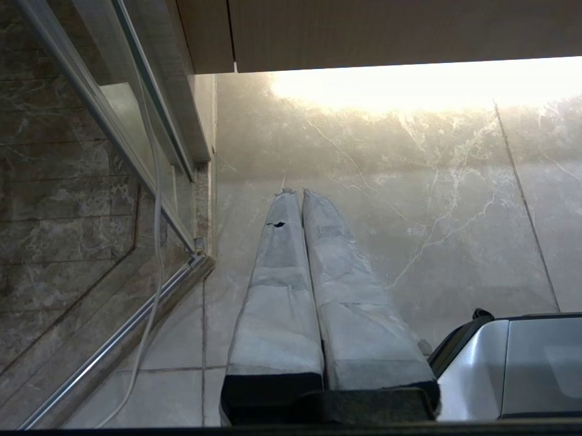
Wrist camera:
The depth of the spot at [247, 55] is 547 mm.
In this image, the depth of the spot at [77, 322] is roughly 597 mm.
Looking through the camera, the spot at [554, 224] is about 738 mm away.
The spot at [524, 312] sits 610 mm from the camera.
As the crow flies, the spot at [554, 224] to the spot at [77, 322] is 839 mm.
The camera is separated from the spot at [19, 342] by 577 mm.
